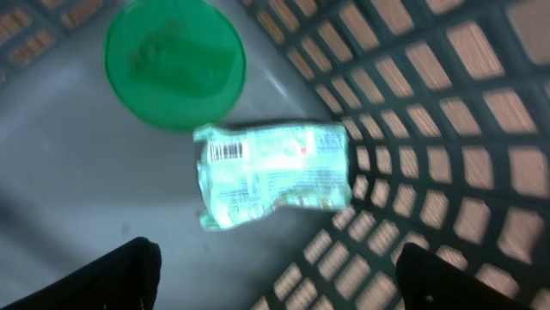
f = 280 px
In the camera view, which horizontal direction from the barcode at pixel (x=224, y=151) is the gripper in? right
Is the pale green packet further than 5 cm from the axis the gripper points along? no
